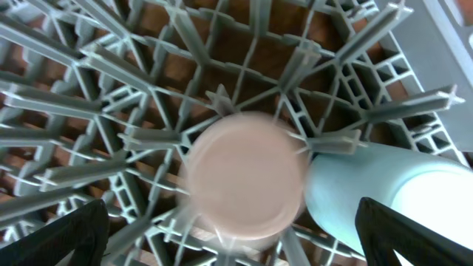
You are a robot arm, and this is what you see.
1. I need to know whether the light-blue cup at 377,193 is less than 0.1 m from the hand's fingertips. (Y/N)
Y
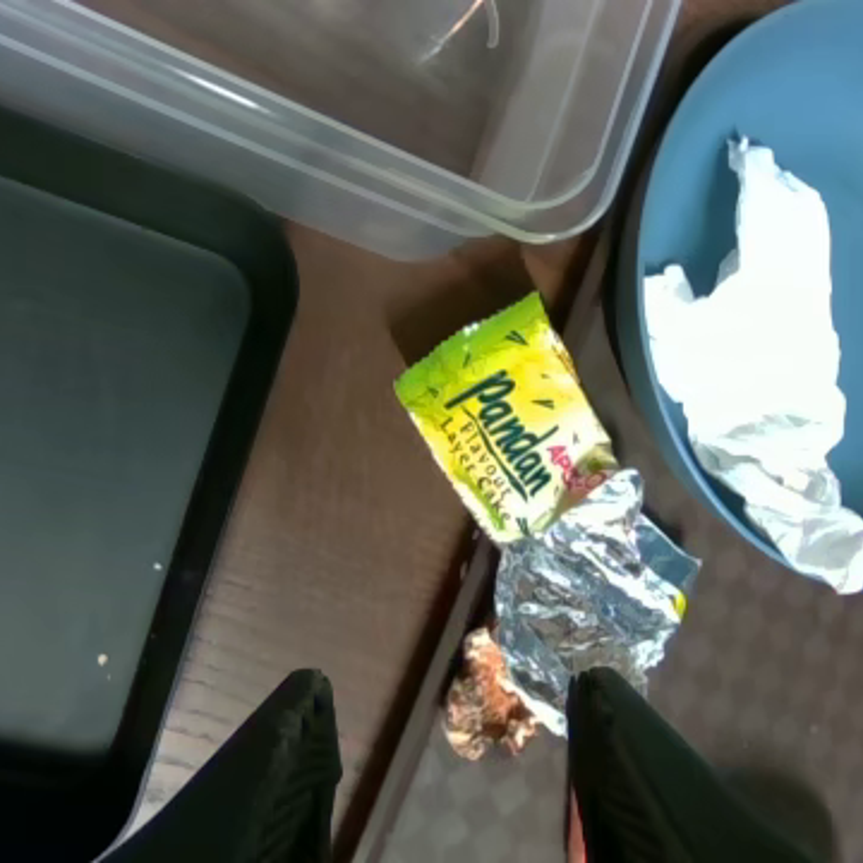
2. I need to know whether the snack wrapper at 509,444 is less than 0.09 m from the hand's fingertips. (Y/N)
N
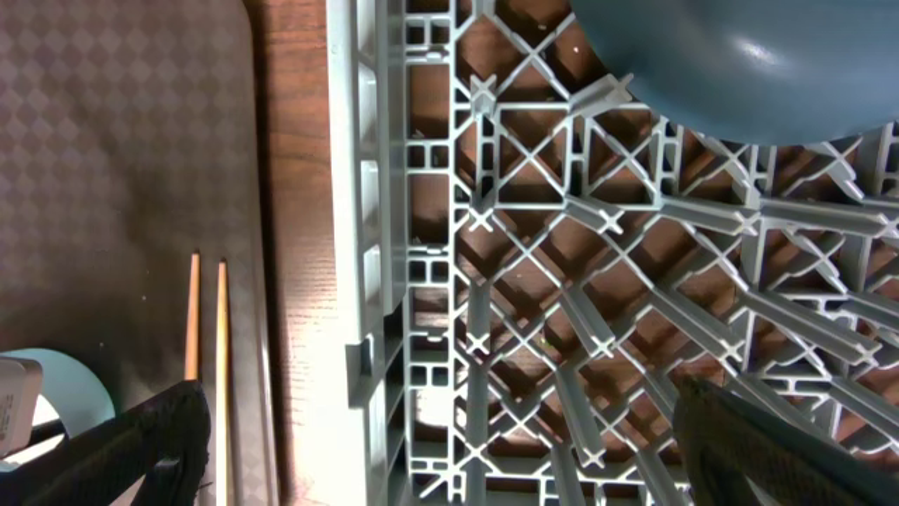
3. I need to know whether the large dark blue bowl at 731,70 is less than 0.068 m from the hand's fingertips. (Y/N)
N
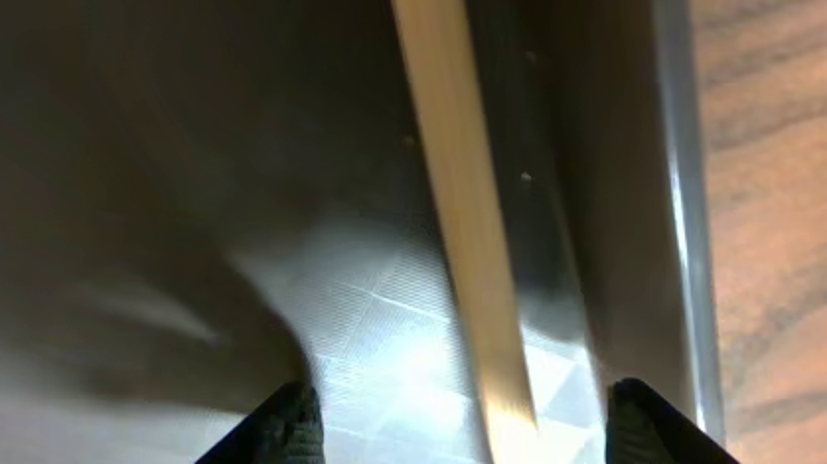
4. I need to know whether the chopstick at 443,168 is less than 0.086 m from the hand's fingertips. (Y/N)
Y
